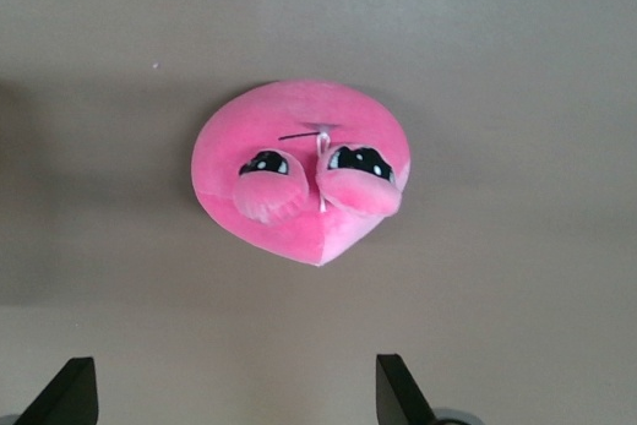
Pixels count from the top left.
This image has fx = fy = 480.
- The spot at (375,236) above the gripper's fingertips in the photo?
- Yes
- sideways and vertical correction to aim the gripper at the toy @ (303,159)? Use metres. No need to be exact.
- Right 0.04 m, then up 0.06 m
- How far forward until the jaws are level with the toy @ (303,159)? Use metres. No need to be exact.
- Roughly 0.18 m
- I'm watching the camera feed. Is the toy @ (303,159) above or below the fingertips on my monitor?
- Above
